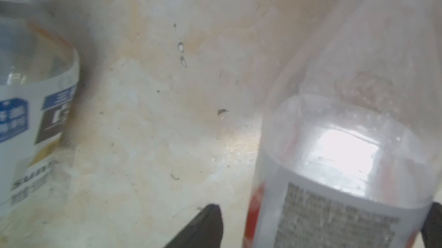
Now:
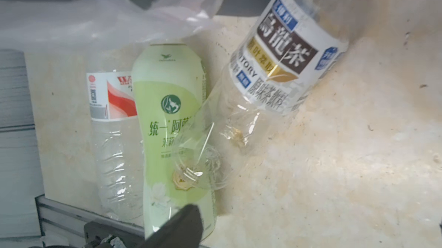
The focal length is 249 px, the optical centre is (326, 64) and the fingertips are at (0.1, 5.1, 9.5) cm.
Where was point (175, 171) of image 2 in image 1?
out of view
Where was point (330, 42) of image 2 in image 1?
out of view
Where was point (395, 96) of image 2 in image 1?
[192, 131]
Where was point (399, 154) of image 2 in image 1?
[219, 199]
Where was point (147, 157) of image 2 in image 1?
out of view
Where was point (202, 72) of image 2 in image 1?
out of view
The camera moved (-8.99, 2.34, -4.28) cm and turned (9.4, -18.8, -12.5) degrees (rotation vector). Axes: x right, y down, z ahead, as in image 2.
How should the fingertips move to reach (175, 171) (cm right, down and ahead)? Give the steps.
In image 1: out of view, so can't triangulate
Depth ≈ 22.2 cm
Right of the camera ≈ -13.5 cm
Down from the camera ≈ 8.9 cm
From the fingertips = (right, down, depth) - fingertips = (-13.5, 8.9, 22.2) - (0.1, 5.1, 9.5) = (-13.6, 3.8, 12.7) cm
Between the fingers? no
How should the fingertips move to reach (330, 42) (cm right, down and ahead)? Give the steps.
In image 1: out of view, so can't triangulate
Depth ≈ 16.3 cm
Right of the camera ≈ 0.2 cm
Down from the camera ≈ -1.3 cm
From the fingertips = (right, down, depth) - fingertips = (0.2, -1.3, 16.3) - (0.1, 5.1, 9.5) = (0.1, -6.4, 6.8) cm
Between the fingers? no
